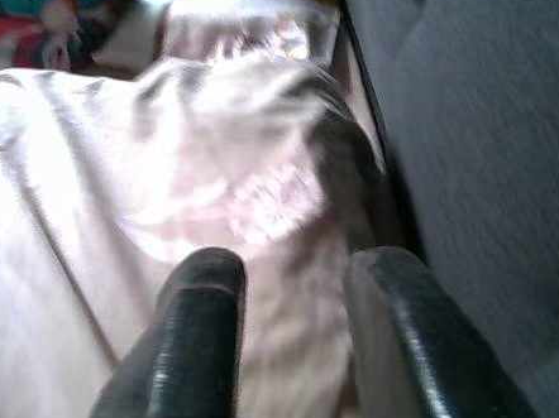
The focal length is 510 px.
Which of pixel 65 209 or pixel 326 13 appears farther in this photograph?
pixel 326 13

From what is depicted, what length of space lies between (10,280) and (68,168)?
0.288 feet

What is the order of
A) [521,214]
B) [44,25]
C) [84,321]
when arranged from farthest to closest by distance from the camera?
[44,25] → [84,321] → [521,214]

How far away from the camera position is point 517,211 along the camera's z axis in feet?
0.63

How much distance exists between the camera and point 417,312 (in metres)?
0.07

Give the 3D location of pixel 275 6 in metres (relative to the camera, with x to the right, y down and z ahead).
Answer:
(-0.005, -0.242, 0.622)

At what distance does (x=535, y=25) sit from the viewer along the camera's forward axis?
16.7 centimetres

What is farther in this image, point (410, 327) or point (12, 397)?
point (12, 397)

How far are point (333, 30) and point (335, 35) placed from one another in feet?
0.04

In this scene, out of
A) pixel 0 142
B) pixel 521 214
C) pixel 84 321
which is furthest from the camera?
pixel 0 142

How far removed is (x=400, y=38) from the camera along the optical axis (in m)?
0.34

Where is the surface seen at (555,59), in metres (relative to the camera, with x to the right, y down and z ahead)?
(0.085, -0.046, 0.158)

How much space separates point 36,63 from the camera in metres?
0.64

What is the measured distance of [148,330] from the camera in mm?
67

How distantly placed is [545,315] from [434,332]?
0.14m

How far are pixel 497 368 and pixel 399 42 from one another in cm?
30.6

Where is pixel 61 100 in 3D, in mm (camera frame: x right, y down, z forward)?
(-164, -81, 382)

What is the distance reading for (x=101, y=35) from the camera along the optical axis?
677mm

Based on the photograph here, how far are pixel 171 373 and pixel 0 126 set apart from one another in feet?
1.22

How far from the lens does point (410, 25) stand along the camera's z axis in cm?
31.2

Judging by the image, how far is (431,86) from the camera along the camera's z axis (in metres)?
0.28

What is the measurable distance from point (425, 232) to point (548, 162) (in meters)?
0.13

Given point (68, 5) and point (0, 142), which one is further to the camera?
point (68, 5)
